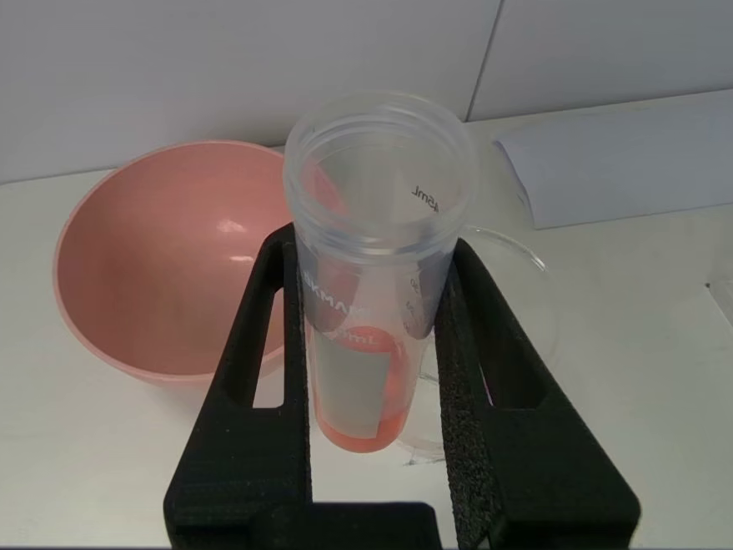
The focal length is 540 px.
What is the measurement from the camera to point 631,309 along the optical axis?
36.1 centimetres

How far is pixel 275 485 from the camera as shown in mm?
69

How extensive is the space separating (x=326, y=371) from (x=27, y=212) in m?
0.337

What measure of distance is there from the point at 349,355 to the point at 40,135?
335 millimetres

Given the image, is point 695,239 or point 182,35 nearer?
point 182,35

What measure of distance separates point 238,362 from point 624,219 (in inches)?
14.78

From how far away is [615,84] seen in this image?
1.497 ft

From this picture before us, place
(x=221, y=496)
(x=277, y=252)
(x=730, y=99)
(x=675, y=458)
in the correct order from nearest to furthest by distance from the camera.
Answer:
1. (x=221, y=496)
2. (x=277, y=252)
3. (x=675, y=458)
4. (x=730, y=99)

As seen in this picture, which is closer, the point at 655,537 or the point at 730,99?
the point at 655,537

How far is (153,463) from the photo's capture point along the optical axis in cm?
28.5

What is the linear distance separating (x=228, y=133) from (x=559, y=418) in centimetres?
36.1

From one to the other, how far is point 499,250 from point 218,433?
1.068 feet

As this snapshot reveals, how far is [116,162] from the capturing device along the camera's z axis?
15.12 inches

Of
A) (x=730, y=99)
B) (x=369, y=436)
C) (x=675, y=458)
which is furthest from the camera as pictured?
(x=730, y=99)

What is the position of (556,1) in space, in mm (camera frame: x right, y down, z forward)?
(129, -186, 372)

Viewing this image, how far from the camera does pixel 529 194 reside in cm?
40.1

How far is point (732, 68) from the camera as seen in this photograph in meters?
0.474

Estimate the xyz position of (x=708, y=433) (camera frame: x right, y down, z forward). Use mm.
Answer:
(191, 89, 321)

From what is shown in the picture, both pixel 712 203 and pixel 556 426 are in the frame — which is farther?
pixel 712 203

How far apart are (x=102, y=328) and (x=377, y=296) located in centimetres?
21.9

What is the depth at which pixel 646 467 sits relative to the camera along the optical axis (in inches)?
12.10

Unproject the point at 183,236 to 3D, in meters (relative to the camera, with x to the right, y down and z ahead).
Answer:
(-0.117, -0.024, 0.333)

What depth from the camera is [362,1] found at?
33.3 centimetres
